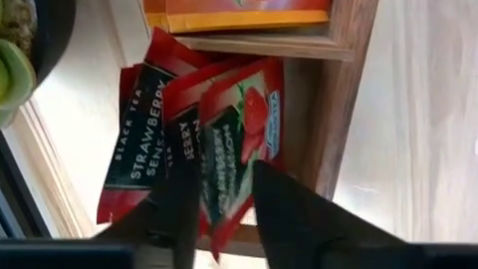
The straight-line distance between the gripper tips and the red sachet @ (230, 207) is 1.1 cm.
